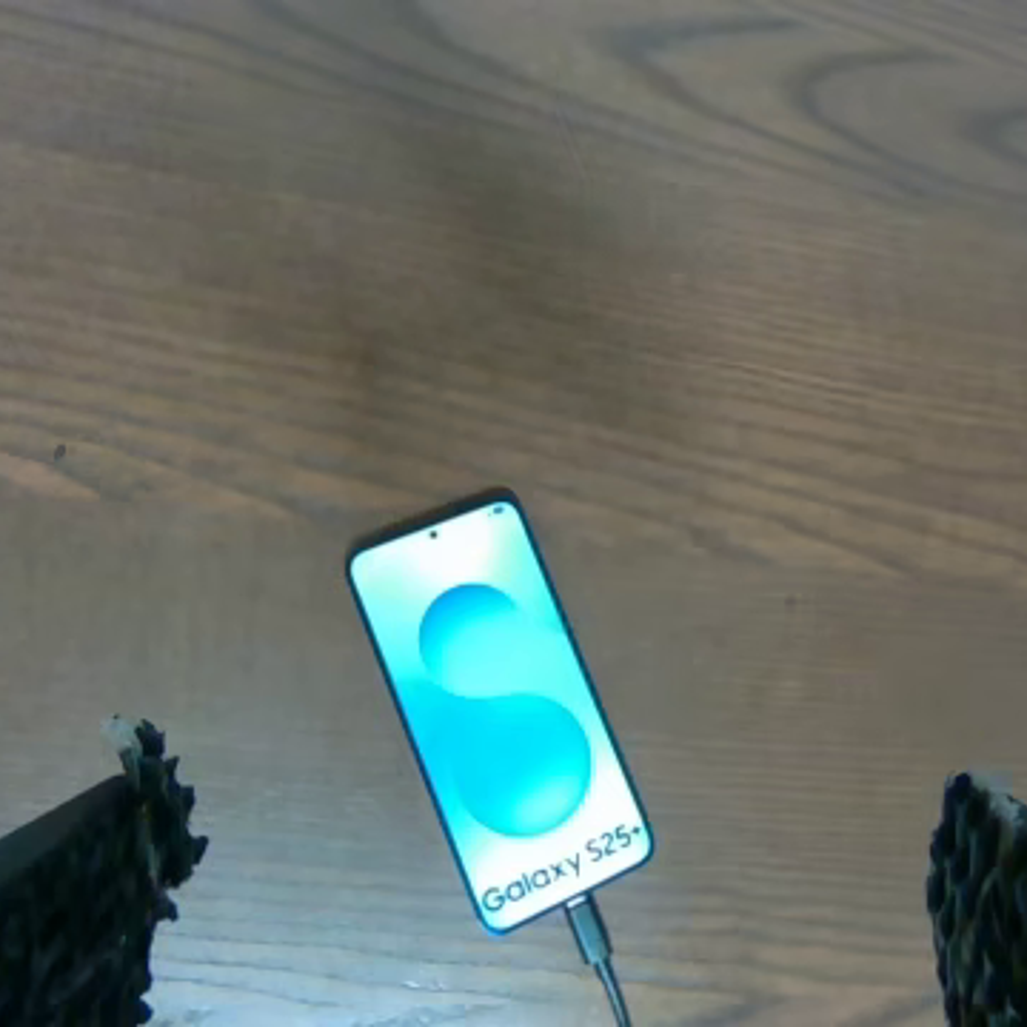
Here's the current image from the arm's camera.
Q1. How broad is the smartphone in m? Tell me briefly.
A1. Looks like 0.074 m.

Q2. So how far away from us is the smartphone in this picture in m? Tell me briefly.
A2. It's about 0.364 m away.

Q3. What would the smartphone measure tip to tip in m? Tell me briefly.
A3. 0.163 m end to end.

